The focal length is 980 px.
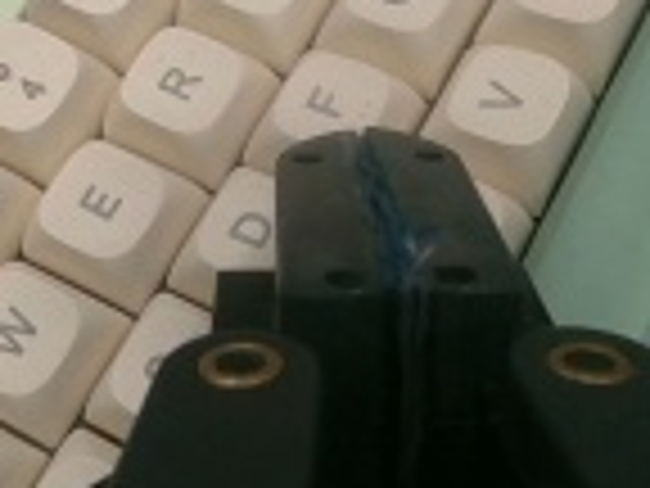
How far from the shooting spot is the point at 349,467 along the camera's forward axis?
0.283ft

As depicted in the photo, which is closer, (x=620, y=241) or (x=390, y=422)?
(x=390, y=422)

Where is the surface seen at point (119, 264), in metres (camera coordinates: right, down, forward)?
(-0.024, 0.002, 0.116)

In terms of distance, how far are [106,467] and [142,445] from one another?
40mm

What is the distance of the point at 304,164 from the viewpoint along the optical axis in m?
0.107

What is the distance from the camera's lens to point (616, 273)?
0.109m

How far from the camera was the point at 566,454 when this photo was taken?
6.8cm

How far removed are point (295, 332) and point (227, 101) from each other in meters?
0.048

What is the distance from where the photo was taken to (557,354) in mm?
79

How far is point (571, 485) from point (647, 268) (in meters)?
0.049

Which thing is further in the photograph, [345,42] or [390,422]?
[345,42]

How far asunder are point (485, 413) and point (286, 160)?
0.041 metres

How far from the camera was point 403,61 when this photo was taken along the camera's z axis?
0.124 m

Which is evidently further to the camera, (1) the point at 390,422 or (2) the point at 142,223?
(2) the point at 142,223

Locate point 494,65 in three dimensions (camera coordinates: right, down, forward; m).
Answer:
(0.021, -0.022, 0.121)

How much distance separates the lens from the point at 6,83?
12.4 centimetres

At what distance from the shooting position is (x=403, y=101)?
0.401 feet
